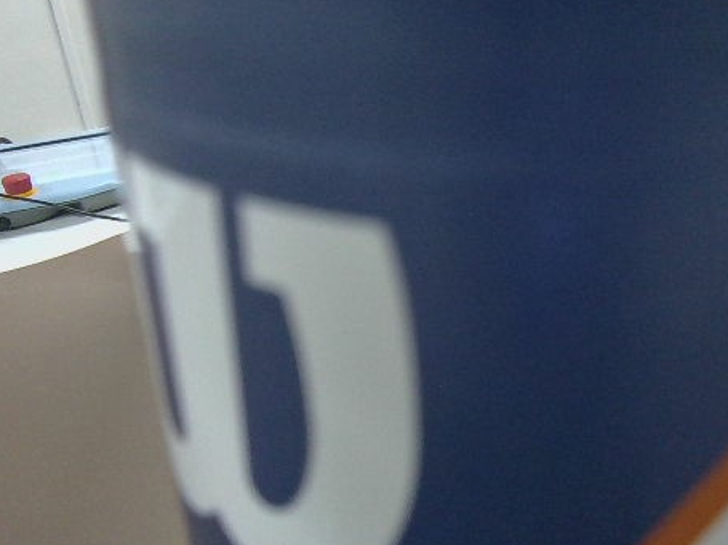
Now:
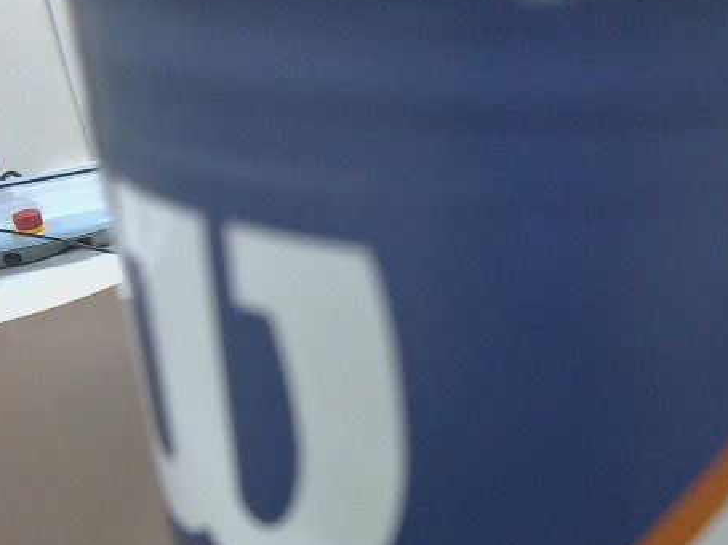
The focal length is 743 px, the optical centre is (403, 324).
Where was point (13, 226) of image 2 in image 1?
[3, 189]
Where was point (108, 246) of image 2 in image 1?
[99, 212]
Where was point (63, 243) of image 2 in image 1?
[53, 208]
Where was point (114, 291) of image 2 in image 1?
[100, 248]
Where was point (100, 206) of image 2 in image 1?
[89, 172]
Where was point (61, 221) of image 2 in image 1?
[51, 186]
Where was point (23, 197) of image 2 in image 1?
[13, 163]
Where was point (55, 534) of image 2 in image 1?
[34, 475]
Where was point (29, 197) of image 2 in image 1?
[20, 163]
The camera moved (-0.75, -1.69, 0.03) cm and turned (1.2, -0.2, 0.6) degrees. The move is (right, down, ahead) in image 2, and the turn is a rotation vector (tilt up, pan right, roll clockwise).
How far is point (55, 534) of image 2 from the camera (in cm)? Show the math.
In image 1: (34, 475)
Lens distortion: small
Without the rotation = (34, 475) rotated by (-1.2, 0.2, -0.6) degrees = (37, 495)
Shift in y = 495 − 534 = -39 px
Pixels from centre = 495 − 324 = 171 px
Depth = (focal length × move down − pixels from centre × move ahead) / shift = (743 × (-1.69) − 171 × 0.03) / (-39) = (-1255.67 − 5.13) / (-39) = -1260.8 / (-39) = 32.3 cm
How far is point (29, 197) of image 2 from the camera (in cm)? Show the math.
In image 1: (20, 163)
Lens distortion: small
Without the rotation = (20, 163) rotated by (-1.2, 0.2, -0.6) degrees = (23, 183)
Shift in y = 183 − 197 = -14 px
Pixels from centre = 183 − 324 = -141 px
Depth = (focal length × move down − pixels from centre × move ahead) / shift = (743 × (-1.69) − (-141) × 0.03) / (-14) = (-1255.67 − (-4.23)) / (-14) = -1251.44 / (-14) = 89.4 cm
